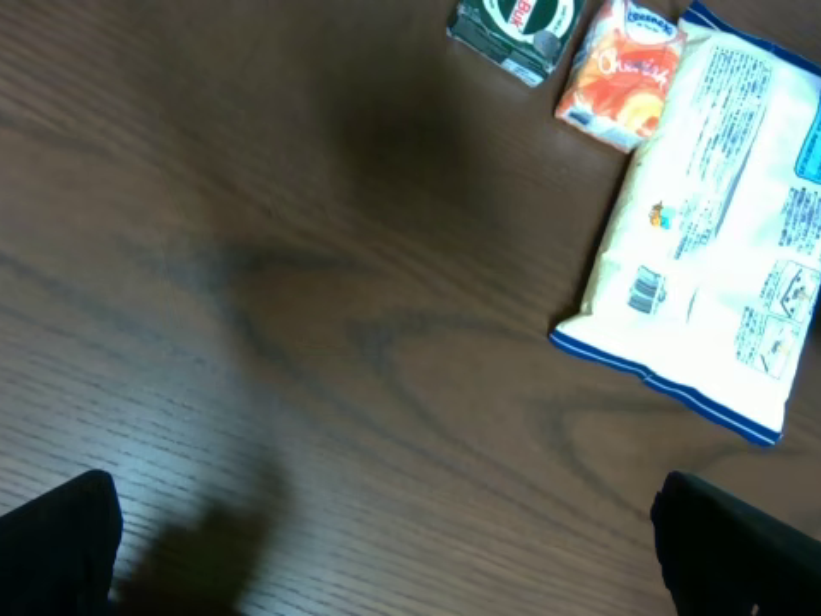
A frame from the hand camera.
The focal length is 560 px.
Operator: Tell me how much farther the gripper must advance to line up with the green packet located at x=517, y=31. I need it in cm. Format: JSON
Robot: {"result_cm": 25.5}
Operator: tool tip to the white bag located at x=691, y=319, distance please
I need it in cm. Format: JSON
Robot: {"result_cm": 26.0}
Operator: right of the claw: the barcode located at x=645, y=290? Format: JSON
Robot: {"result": true}
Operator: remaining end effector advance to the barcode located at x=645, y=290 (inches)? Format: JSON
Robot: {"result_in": 7.8}
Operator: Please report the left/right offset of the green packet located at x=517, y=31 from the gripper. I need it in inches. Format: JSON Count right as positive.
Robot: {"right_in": 2.8}
